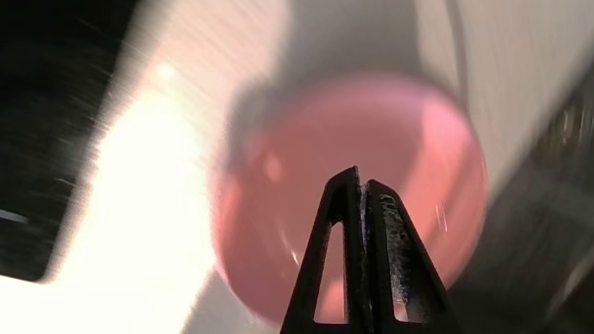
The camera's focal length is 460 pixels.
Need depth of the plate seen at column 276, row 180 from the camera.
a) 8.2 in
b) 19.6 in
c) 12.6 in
c)
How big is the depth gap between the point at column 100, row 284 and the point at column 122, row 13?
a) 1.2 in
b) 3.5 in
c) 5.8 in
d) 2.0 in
d)
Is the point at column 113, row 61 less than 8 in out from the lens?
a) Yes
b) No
b)
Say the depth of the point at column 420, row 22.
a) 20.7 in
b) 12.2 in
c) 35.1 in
b)
